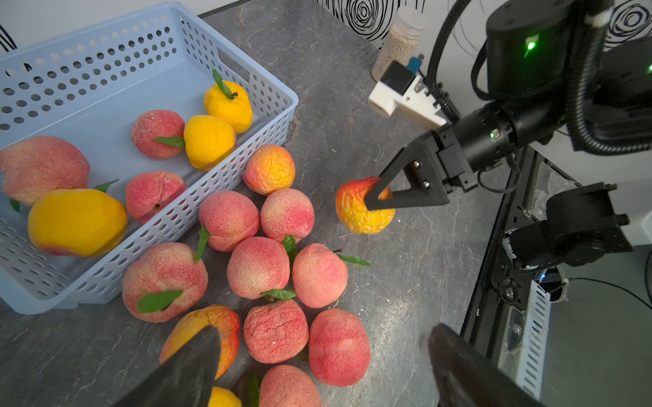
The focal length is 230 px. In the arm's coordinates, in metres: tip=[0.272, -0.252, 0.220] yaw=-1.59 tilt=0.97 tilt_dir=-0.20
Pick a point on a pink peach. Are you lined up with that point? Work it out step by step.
Pink peach: pixel (229, 216)
Spot straight below the gripper: (284, 332)
Offset right in the image ≈ -0.072 m
Offset up in the image ≈ 0.109 m
Image right, in the arm's axes = (cos(yaw), sin(yaw)) = (cos(-1.59), sin(-1.59)) = (-0.019, -1.000)
Image up, in the arm's axes = (-sin(yaw), cos(yaw)) = (1.000, -0.019)
Move = offset right * image right + offset up * image up = -0.072 * (-0.019, -1.000) + 0.109 * (1.000, -0.019) = (0.110, 0.070) m
New position = tip + move = (0.272, -0.252) + (0.110, 0.070) = (0.382, -0.182) m
Distance to move = sqrt(0.110^2 + 0.070^2) = 0.130 m
Lined up (within 0.02 m)? 0.130 >= 0.02, so no
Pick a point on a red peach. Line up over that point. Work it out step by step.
Red peach: pixel (155, 188)
Spot straight below the gripper: (284, 332)
Offset right in the image ≈ -0.158 m
Offset up in the image ≈ 0.136 m
Image right, in the arm's axes = (cos(yaw), sin(yaw)) = (cos(-1.59), sin(-1.59)) = (-0.019, -1.000)
Image up, in the arm's axes = (-sin(yaw), cos(yaw)) = (1.000, -0.019)
Move = offset right * image right + offset up * image up = -0.158 * (-0.019, -1.000) + 0.136 * (1.000, -0.019) = (0.139, 0.155) m
New position = tip + move = (0.272, -0.252) + (0.139, 0.155) = (0.411, -0.097) m
Distance to move = sqrt(0.139^2 + 0.155^2) = 0.208 m
Already lined up (within 0.02 m)? 0.208 >= 0.02, so no
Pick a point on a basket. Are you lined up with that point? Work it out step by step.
Basket: pixel (80, 83)
Spot straight below the gripper: (284, 332)
Offset right in the image ≈ -0.297 m
Offset up in the image ≈ 0.282 m
Image right, in the arm's axes = (cos(yaw), sin(yaw)) = (cos(-1.59), sin(-1.59)) = (-0.019, -1.000)
Image up, in the arm's axes = (-sin(yaw), cos(yaw)) = (1.000, -0.019)
Move = offset right * image right + offset up * image up = -0.297 * (-0.019, -1.000) + 0.282 * (1.000, -0.019) = (0.288, 0.292) m
New position = tip + move = (0.272, -0.252) + (0.288, 0.292) = (0.560, 0.040) m
Distance to move = sqrt(0.288^2 + 0.292^2) = 0.410 m
Lined up (within 0.02 m)? 0.410 >= 0.02, so no
